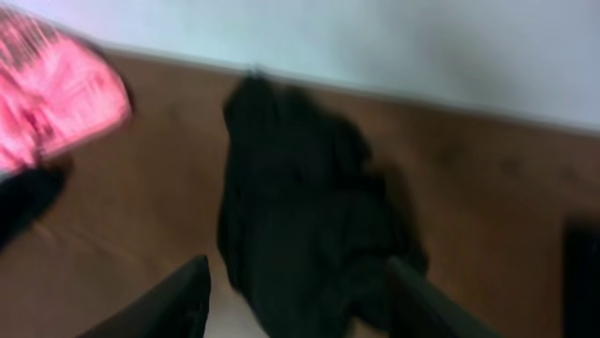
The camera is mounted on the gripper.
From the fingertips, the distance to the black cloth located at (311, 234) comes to 30.6 cm.
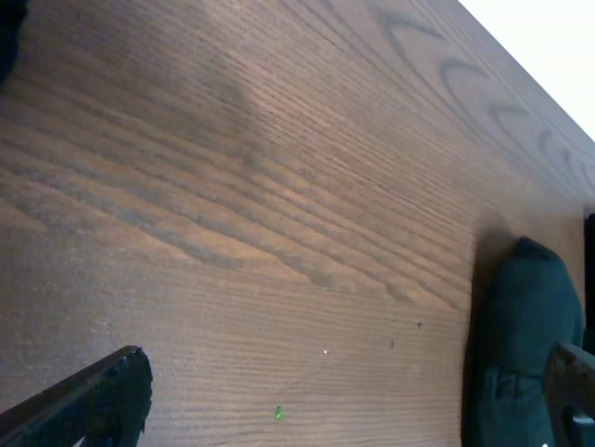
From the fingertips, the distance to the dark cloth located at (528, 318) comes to 35.4 cm.
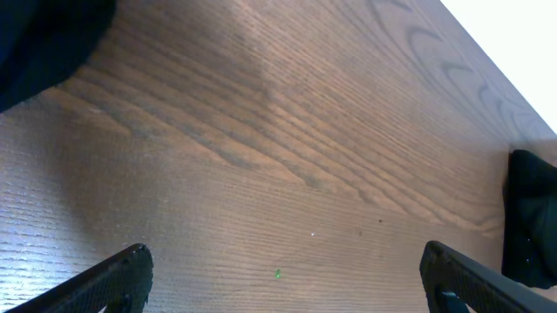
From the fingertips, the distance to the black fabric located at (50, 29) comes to 17.2 cm.
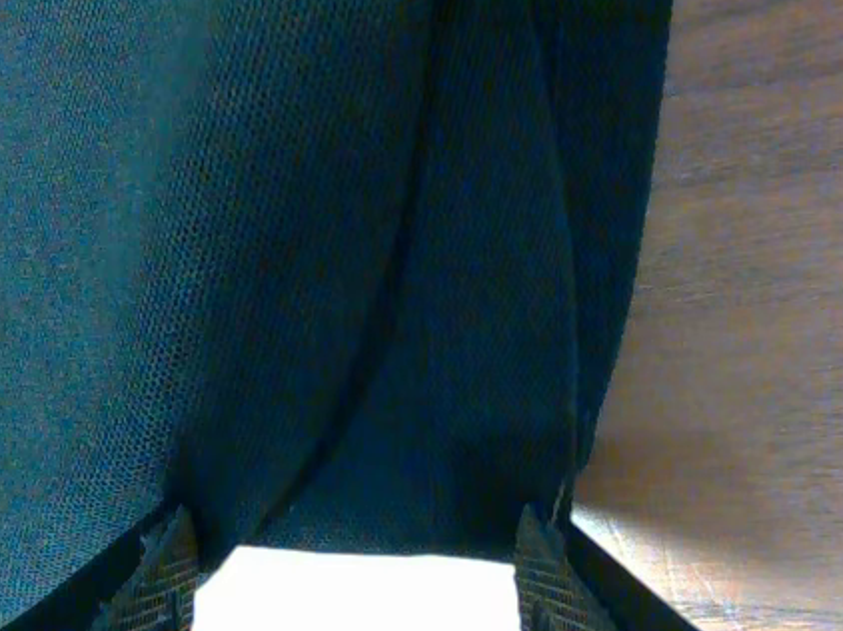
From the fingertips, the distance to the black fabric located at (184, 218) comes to 5.4 cm.
